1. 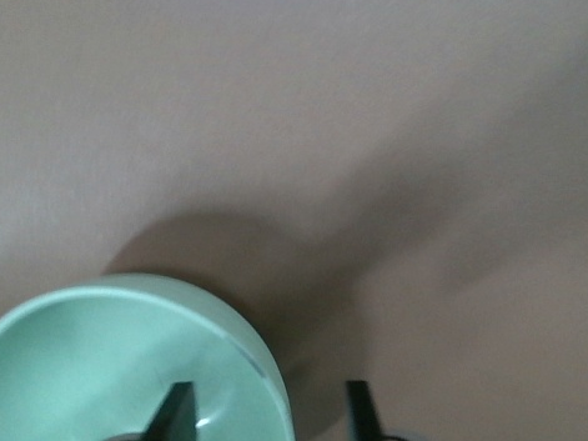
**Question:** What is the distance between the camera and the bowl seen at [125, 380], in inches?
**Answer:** 8.7 inches

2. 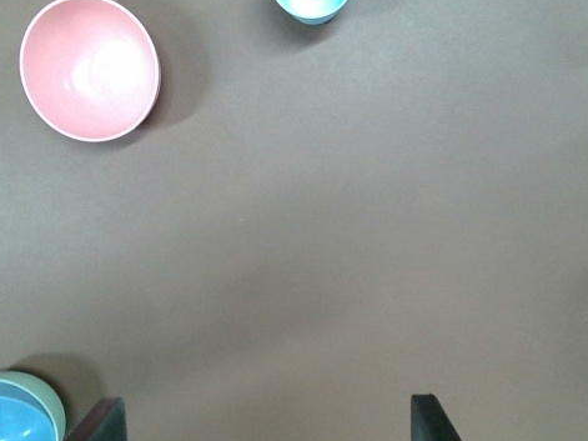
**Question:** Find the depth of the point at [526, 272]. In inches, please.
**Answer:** 20.6 inches

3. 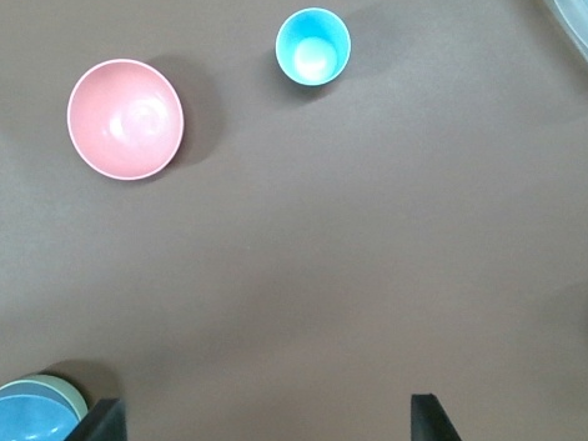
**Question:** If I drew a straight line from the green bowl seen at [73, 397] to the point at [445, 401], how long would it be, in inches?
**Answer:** 19.3 inches

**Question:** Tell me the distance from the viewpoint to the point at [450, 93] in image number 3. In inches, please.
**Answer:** 22.3 inches

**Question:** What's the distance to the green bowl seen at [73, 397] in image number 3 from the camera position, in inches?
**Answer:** 24.9 inches

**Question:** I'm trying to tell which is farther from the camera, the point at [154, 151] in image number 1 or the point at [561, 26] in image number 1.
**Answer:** the point at [154, 151] in image number 1

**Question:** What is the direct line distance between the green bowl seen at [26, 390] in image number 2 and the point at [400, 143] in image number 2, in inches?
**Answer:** 19.4 inches

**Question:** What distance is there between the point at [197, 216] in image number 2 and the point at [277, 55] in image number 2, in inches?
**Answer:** 7.6 inches

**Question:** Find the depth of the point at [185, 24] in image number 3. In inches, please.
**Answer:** 22.7 inches

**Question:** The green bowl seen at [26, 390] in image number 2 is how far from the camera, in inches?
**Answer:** 21.2 inches

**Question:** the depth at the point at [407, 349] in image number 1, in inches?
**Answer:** 8.9 inches

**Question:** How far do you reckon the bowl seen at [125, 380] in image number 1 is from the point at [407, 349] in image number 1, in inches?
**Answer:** 5.2 inches

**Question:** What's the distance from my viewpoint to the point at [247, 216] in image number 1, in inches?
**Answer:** 8.5 inches

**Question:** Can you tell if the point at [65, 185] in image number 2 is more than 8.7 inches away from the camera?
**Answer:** yes

